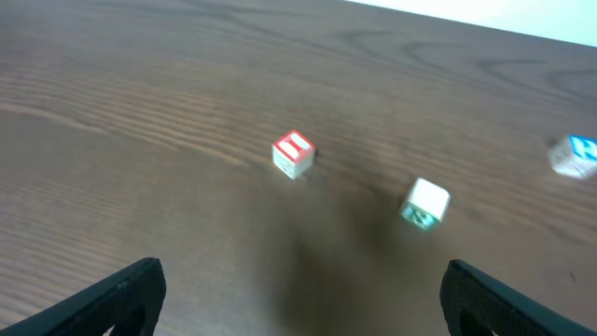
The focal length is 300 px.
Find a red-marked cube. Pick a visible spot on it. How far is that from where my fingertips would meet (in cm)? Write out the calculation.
Where the fingertips would meet: pixel (297, 276), depth ≈ 9.5 cm
Red-marked cube: pixel (293, 148), depth ≈ 28.8 cm
Forward = object depth - fingertip depth = 28.8 - 9.5 = 19.3 cm
Right of the fingertips ≈ -0.6 cm
Down from the fingertips ≈ -5.3 cm
Distance = √(forward² + right² + down²) = √(19.3² + (-0.6)² + (-5.3)²) = 20.0 cm
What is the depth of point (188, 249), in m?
0.26
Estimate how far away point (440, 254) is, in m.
0.27
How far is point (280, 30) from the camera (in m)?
0.44
